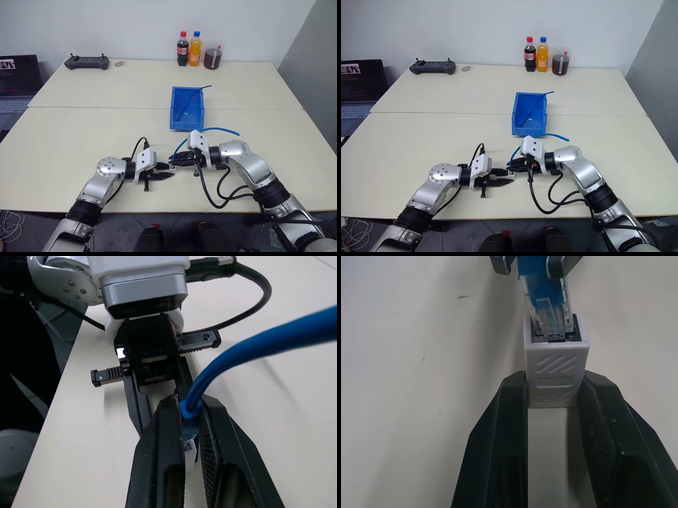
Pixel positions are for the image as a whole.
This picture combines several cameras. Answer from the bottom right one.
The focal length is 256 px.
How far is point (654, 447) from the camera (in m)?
0.061
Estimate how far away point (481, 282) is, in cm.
15.6
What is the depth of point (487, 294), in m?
0.149
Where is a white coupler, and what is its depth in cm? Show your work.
Pixel: (553, 370)
Edge pixels: (525, 363), (586, 359)
Size in pixels = √((586 − 525)² + (363 − 359)²) = 61 px
Physical size ≈ 1.9 cm
Depth = focal length × physical size / size in pixels = 256 × 1.9 / 61 = 8.0 cm
